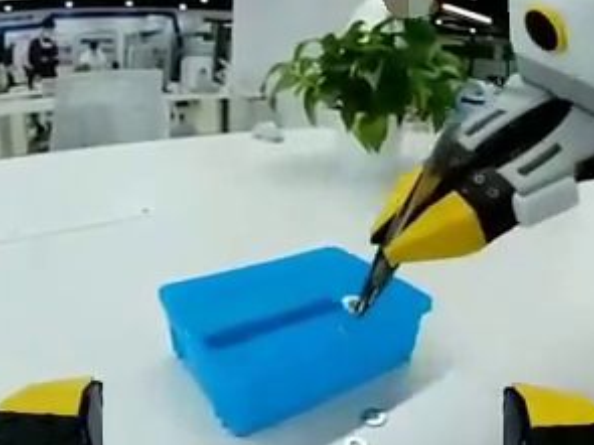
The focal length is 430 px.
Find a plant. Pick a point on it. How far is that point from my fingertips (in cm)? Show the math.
Where the fingertips would meet: at (317, 380), depth ~ 11.6 cm
Plant: at (389, 71), depth ~ 73.8 cm
Ahead = object depth - fingertip depth = 73.8 - 11.6 = 62.2 cm
Right of the fingertips ~ 14.8 cm
Down from the fingertips ~ -25.6 cm
Distance = sqrt(ahead**2 + right**2 + down**2) = sqrt(62.2**2 + 14.8**2 + (-25.6)**2) = 68.9 cm
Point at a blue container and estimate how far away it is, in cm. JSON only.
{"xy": [268, 341], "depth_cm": 31.7}
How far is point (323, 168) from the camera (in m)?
0.89
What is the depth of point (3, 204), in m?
0.58
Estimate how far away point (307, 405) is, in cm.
24.5
